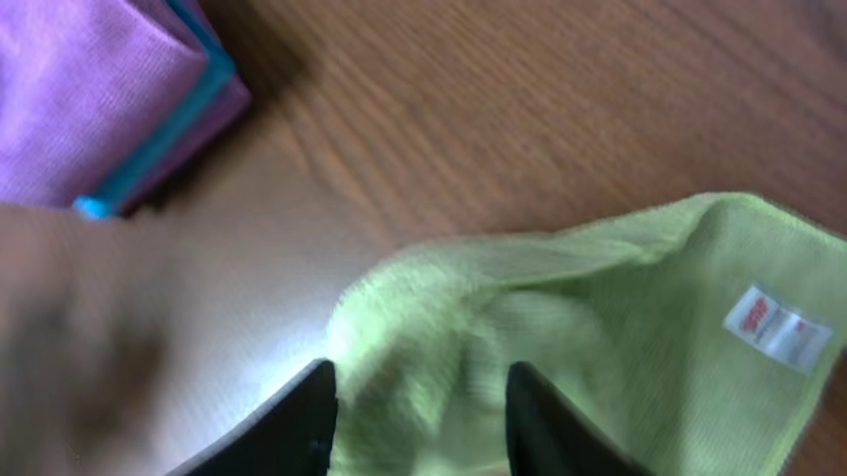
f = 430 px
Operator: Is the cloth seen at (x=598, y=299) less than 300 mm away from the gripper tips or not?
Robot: Yes
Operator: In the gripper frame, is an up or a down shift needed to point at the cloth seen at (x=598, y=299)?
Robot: Move down.
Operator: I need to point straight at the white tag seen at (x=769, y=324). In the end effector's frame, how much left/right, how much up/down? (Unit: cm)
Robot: Move 15.0 cm right and 3.9 cm down.
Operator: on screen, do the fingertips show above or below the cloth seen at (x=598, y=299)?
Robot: In the picture, the fingertips are below the cloth seen at (x=598, y=299).
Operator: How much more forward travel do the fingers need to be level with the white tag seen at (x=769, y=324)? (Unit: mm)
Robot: About 80 mm along the axis.
